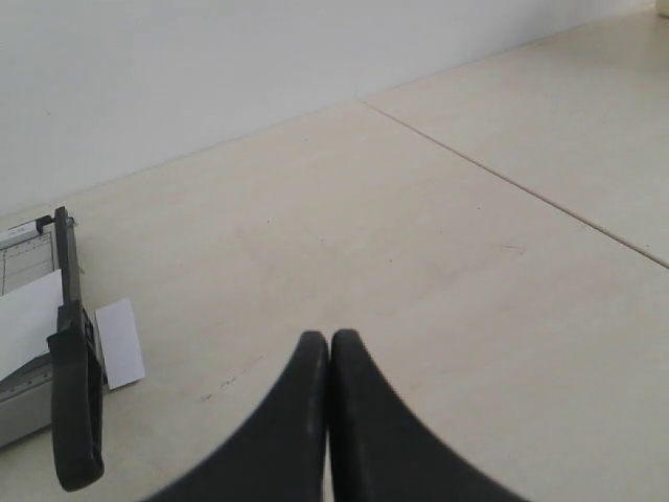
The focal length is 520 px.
Of pixel column 501, row 346 and pixel column 584, row 137, the one nearer the lens is pixel column 501, row 346.
Pixel column 414, row 155 sits 578 mm from the camera.
In this photo, of pixel column 88, row 369 and pixel column 35, row 174, the one closer to the camera is pixel column 88, row 369.
Looking through the camera, pixel column 465, row 406 is about 314 mm away.
Seen from the camera, pixel column 353, row 21 lies at a depth of 674 mm.
